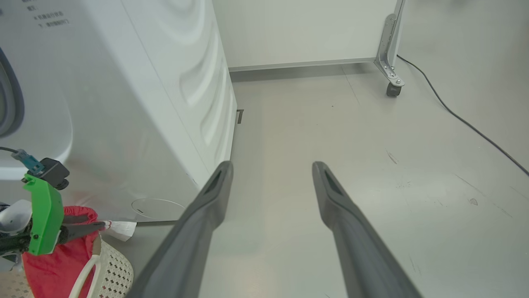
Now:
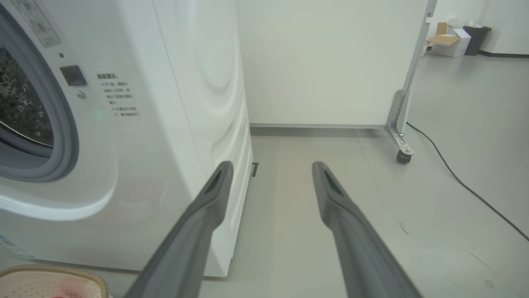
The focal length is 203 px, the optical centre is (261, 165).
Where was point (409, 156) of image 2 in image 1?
[399, 88]
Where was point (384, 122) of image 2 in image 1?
[374, 54]
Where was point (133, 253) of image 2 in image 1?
[119, 207]
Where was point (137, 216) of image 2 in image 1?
[109, 164]
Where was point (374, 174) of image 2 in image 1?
[363, 110]
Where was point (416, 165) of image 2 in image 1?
[406, 97]
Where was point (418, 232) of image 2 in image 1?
[406, 161]
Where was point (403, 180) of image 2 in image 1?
[392, 113]
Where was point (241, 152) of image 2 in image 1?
[220, 96]
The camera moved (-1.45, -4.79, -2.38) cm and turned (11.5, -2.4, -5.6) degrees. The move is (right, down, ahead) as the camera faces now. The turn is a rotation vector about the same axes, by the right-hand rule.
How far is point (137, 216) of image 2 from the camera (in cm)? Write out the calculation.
Match in image 1: (109, 164)
Lens distortion: small
Without the rotation = (109, 164) rotated by (-11.5, 2.4, 5.6) degrees = (119, 190)
Shift in y = 190 - 216 = -26 px
Pixels from centre = 190 - 165 = 25 px
Depth = (focal length * move down - pixels from centre * move ahead) / shift = (203 * (-4.79) - 25 * (-2.38)) / (-26) = (-972.37 - (-59.5)) / (-26) = -912.87 / (-26) = 35.1 cm
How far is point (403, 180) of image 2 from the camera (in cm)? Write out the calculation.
Match in image 1: (392, 113)
Lens distortion: small
Without the rotation = (392, 113) rotated by (-11.5, 2.4, 5.6) degrees = (403, 167)
Shift in y = 167 - 180 = -13 px
Pixels from centre = 167 - 165 = 2 px
Depth = (focal length * move down - pixels from centre * move ahead) / shift = (203 * (-4.79) - 2 * (-2.38)) / (-13) = (-972.37 - (-4.76)) / (-13) = -967.61 / (-13) = 74.4 cm
